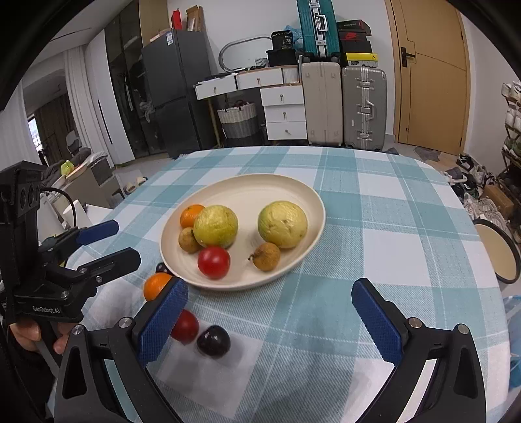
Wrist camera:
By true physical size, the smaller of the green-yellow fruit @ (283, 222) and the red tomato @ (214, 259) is the red tomato.
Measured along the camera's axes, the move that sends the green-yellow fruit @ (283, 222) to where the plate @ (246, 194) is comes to 1.9 in left, 1.8 in up and 4.8 in forward.
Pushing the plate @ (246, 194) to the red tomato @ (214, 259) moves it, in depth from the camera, closer
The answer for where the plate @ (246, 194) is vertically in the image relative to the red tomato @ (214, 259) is up.
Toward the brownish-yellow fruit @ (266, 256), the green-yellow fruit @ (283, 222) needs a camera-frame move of 0.6 in left, 1.3 in down and 0.1 in back.
